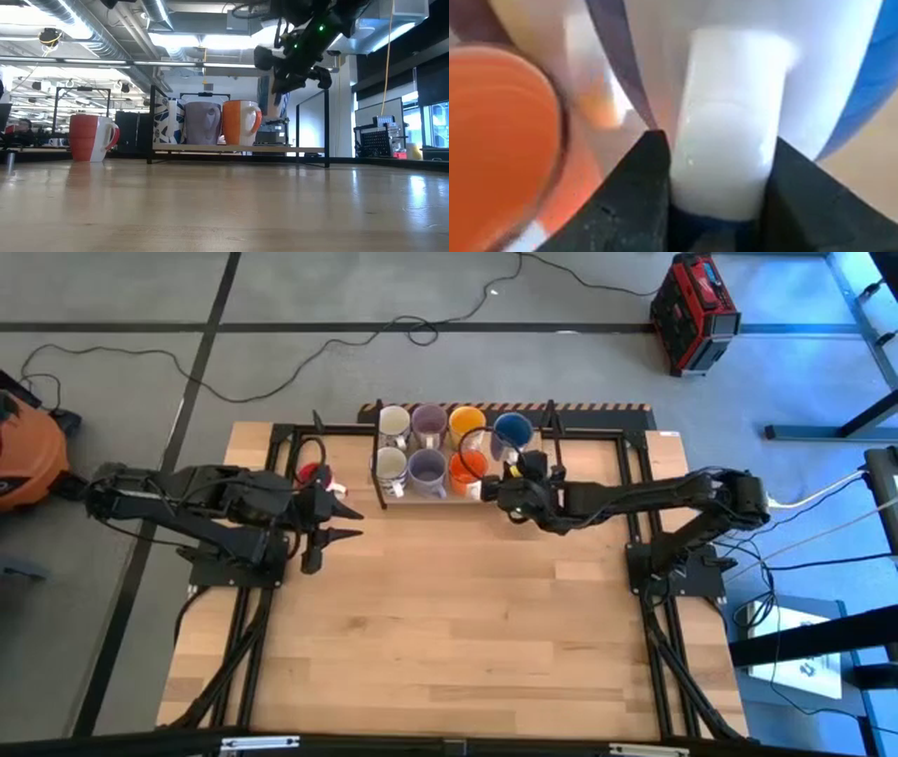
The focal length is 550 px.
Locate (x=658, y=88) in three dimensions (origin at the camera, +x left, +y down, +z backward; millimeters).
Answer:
(3, -8, -112)

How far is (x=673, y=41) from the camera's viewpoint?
0.10 m

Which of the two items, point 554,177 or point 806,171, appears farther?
point 554,177

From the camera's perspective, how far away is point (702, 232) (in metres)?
0.09

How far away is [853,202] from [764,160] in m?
0.02

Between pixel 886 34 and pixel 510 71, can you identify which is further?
pixel 510 71

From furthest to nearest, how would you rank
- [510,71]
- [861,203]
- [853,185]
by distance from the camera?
1. [853,185]
2. [510,71]
3. [861,203]

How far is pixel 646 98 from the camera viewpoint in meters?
0.12

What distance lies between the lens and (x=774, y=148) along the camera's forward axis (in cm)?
8.9

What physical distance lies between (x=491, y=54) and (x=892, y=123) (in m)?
0.18

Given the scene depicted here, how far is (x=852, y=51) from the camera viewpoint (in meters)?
0.10

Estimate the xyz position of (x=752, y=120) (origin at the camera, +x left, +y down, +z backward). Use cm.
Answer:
(-1.2, -0.1, -8.6)

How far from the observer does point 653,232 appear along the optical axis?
0.07 metres

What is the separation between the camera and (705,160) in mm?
84

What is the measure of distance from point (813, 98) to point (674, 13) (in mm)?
30

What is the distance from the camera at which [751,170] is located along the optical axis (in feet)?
0.28

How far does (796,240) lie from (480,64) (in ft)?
0.46

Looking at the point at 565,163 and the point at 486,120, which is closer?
the point at 565,163

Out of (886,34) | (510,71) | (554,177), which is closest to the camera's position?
(886,34)

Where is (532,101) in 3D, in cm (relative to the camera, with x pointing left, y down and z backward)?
(4.5, -0.8, -17.2)

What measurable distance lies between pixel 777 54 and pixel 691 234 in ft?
0.11

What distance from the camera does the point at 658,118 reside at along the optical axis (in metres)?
0.12
